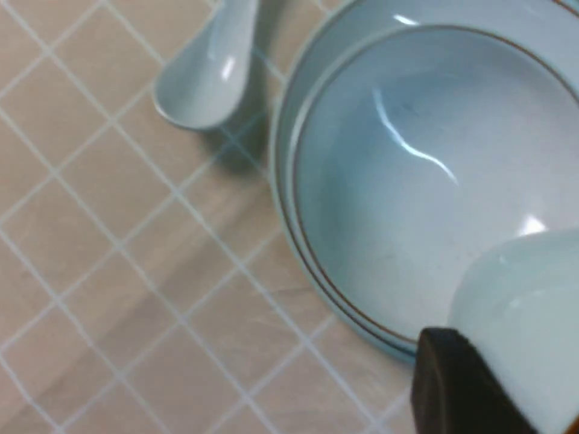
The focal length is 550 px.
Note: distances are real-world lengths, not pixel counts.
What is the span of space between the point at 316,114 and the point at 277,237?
0.062 m

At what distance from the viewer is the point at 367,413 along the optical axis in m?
0.259

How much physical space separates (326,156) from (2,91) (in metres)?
0.167

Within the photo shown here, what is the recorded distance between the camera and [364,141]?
263 mm

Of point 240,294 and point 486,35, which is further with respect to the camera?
point 240,294

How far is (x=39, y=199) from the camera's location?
26.9cm

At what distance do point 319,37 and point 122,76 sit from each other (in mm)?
100

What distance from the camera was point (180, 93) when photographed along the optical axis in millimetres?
260

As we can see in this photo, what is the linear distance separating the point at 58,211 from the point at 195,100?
88 mm

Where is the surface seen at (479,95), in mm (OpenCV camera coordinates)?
(89, -57, 262)

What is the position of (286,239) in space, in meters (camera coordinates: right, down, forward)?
(-0.001, 0.011, 0.266)

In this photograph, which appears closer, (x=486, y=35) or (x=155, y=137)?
(x=486, y=35)

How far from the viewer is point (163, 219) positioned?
267 mm

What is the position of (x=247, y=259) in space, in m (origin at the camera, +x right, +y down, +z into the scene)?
(-0.020, 0.021, 0.265)

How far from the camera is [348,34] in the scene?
0.847 ft

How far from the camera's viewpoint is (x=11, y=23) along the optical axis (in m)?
0.276

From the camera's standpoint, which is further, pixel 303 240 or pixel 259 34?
pixel 259 34

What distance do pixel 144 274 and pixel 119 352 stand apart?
0.039 meters

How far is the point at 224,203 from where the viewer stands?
268 millimetres

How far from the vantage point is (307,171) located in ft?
0.841

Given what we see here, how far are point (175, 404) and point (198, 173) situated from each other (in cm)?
11.3
